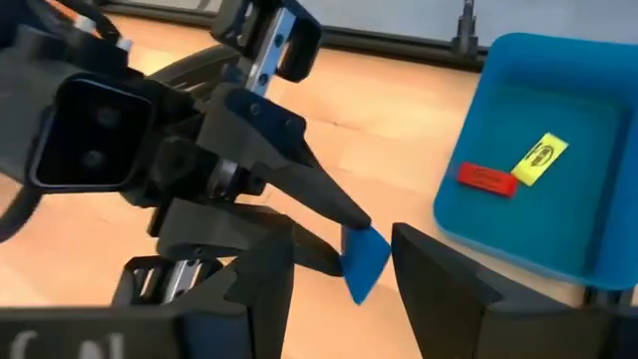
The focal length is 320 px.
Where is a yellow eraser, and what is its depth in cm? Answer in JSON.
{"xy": [539, 159], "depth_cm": 29.5}
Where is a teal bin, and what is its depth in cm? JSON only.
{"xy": [478, 224], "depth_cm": 29.7}
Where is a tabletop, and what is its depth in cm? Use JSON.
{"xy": [400, 150], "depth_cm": 34.2}
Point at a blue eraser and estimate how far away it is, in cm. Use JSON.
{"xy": [364, 261], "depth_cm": 11.6}
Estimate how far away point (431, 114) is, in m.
0.34
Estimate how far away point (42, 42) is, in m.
0.12
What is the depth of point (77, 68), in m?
0.12
